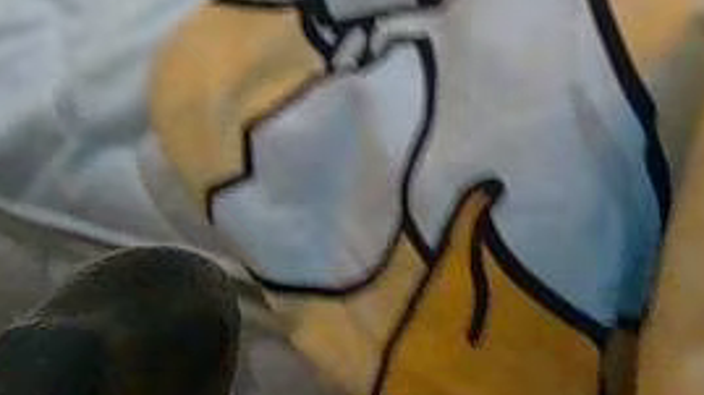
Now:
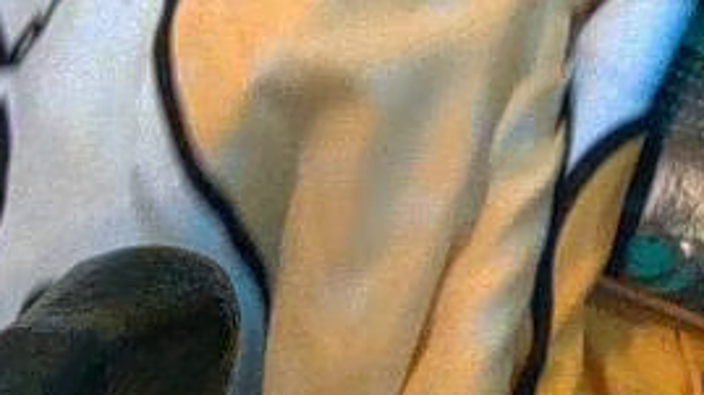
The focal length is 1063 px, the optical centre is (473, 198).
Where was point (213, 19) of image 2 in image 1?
out of view
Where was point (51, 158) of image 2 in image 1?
[485, 78]
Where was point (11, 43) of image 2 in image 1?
out of view
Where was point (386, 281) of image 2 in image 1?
out of view
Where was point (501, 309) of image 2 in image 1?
out of view
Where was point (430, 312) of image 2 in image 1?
out of view
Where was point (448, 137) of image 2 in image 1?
out of view
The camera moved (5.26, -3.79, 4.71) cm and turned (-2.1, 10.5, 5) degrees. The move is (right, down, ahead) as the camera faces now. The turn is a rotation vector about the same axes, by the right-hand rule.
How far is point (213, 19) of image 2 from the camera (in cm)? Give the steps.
Same point in image 1: out of view, so can't triangulate
Estimated depth ≈ 27.4 cm
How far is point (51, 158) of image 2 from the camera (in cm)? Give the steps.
Same point in image 1: (485, 78)
Lens distortion: small
Without the rotation = (485, 78) rotated by (2.1, -10.5, -5) degrees = (276, 44)
Parallax in x = 276 - 51 = 225 px
Pixels from centre = 276 - 473 = -197 px
Depth = (focal length * move right - pixels from centre * move ahead) / parallax = (1063 * 5.26 - (-197) * 4.71) / 225 = (5591.38 - (-927.87)) / 225 = 6519.25 / 225 = 29.0 cm
